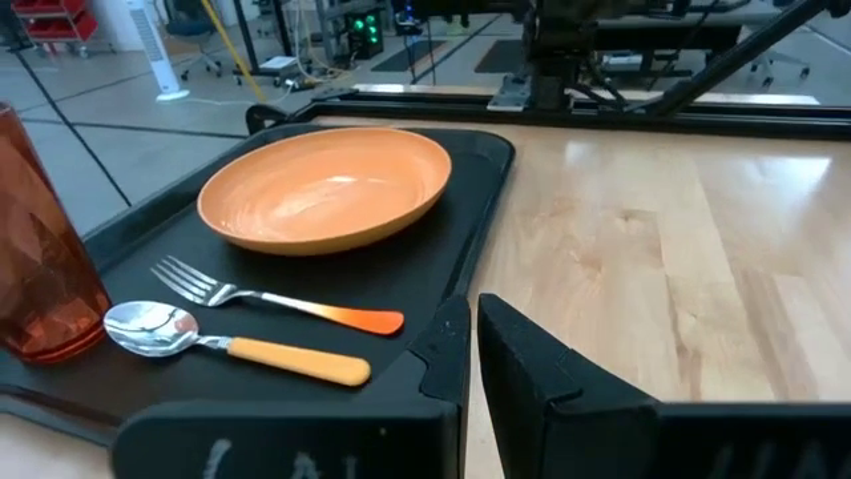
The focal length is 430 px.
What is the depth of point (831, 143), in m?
0.502
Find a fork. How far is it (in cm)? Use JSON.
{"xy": [190, 284], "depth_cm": 37.0}
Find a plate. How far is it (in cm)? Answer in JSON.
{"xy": [323, 192], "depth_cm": 48.8}
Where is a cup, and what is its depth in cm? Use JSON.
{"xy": [55, 300], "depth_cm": 29.0}
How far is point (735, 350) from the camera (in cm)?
26.9
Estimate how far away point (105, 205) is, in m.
2.505
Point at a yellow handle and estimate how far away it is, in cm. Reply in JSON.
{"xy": [338, 367], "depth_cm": 27.3}
